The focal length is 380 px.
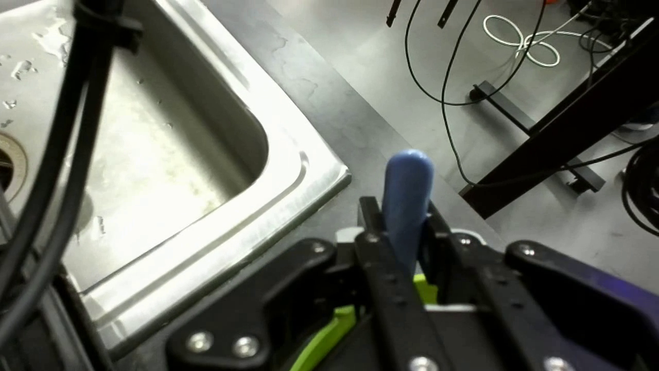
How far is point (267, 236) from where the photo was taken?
0.875 feet

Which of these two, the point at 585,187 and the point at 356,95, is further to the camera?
the point at 585,187

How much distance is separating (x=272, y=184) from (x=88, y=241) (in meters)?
0.218

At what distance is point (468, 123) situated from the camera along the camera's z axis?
1561 mm

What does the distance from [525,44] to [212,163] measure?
191.0cm

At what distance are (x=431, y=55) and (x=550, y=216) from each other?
0.842 m

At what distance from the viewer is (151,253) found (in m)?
0.250

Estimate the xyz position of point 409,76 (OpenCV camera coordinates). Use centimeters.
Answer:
(34.1, -46.7, 161.9)

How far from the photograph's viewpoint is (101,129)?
425mm

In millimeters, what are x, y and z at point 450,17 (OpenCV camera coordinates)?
(586, -818, 1835)

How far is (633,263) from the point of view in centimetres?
140.1

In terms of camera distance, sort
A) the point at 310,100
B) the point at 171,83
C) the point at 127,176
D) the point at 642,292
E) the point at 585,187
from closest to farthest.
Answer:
the point at 642,292 → the point at 310,100 → the point at 127,176 → the point at 171,83 → the point at 585,187

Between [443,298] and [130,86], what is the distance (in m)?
0.449

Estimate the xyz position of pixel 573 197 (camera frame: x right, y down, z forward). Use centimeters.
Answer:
(96.1, 4.6, 148.9)

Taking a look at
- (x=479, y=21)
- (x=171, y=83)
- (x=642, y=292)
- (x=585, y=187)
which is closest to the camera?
(x=642, y=292)

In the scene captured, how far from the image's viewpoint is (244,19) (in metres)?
0.363

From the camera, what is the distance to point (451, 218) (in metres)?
0.304

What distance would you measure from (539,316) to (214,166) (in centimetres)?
36.7

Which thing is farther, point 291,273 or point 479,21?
point 479,21

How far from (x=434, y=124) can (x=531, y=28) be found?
2.935ft

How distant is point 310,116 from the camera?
0.325 metres

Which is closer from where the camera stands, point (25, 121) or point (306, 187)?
point (306, 187)

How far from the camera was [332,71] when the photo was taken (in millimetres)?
350
